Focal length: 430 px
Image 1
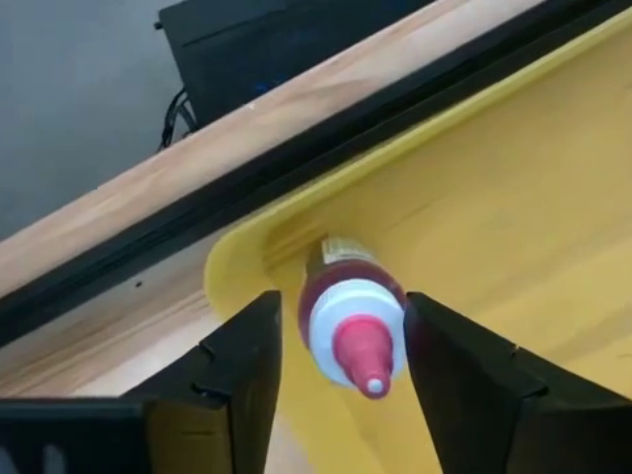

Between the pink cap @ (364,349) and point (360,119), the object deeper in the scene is point (360,119).
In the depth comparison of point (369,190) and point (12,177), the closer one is point (369,190).
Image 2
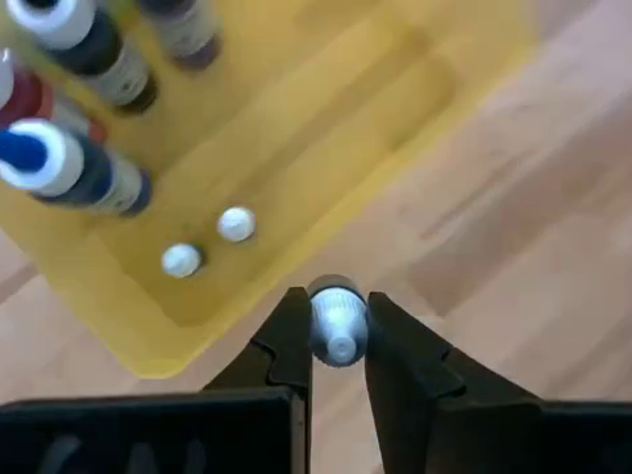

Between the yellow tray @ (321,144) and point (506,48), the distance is 136 millimeters.
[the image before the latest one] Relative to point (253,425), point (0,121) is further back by 949 millimeters.
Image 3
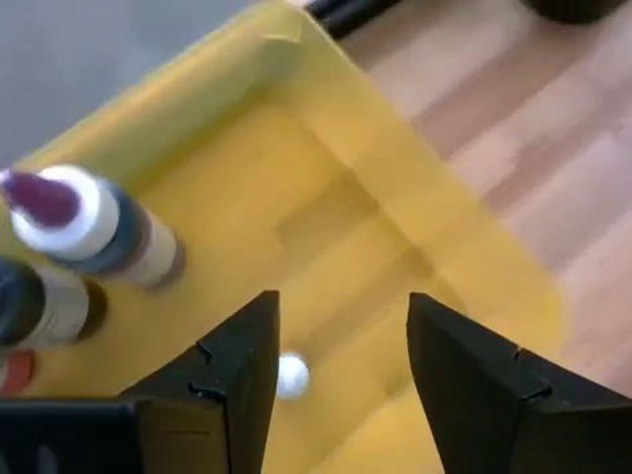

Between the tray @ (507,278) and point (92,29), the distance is 280 millimeters.
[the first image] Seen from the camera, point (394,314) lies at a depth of 105 millimeters.
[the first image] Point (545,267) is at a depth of 208 millimeters.
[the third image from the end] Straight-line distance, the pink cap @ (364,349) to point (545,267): 152 millimeters.
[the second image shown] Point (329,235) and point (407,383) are 199 millimeters apart.
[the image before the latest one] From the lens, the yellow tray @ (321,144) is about 266 millimeters away.
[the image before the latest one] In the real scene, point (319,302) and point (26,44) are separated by 206 millimeters, point to point.
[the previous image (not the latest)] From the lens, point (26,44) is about 204 millimeters away.
